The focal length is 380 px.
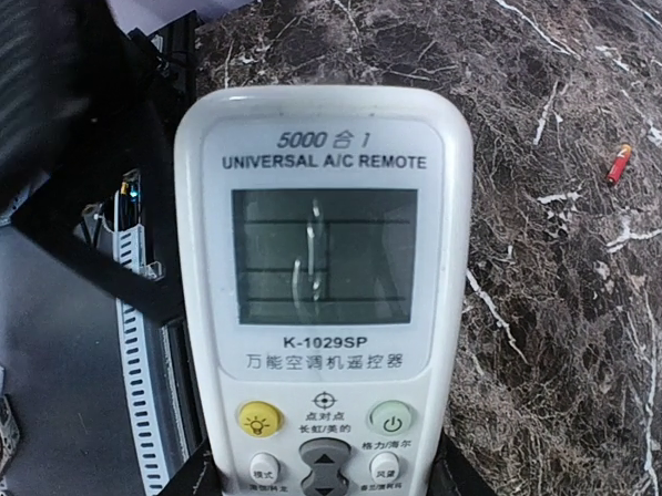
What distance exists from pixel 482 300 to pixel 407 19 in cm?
31.9

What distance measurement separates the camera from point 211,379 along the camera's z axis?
0.064 meters

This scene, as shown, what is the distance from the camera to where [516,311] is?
26.5 cm

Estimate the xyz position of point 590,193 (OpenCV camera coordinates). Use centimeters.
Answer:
(22.2, -4.7, 27.1)

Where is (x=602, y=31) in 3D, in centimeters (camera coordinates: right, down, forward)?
(30.9, -24.5, 30.6)

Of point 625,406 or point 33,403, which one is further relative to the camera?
point 33,403

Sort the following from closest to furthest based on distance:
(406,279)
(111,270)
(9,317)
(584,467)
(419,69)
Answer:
(406,279) → (111,270) → (584,467) → (419,69) → (9,317)

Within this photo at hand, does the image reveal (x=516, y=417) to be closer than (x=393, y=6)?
Yes

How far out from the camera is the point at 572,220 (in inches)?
10.63

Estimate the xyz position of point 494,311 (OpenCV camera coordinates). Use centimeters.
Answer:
(12.5, 4.8, 27.0)

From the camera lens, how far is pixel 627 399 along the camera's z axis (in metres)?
0.218

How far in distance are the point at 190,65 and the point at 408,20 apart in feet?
0.949

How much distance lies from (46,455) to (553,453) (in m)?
0.561

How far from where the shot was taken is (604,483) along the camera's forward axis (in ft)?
0.667

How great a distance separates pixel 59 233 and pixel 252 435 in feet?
0.297

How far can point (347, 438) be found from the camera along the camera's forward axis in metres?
0.067

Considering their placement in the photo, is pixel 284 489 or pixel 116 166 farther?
pixel 116 166

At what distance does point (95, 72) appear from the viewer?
3.60 inches

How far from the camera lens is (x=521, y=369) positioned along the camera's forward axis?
0.252 m

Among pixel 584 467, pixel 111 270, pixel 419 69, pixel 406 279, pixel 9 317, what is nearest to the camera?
pixel 406 279

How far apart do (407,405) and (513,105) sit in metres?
0.334

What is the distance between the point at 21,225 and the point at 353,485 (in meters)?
0.129

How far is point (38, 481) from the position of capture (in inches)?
13.19
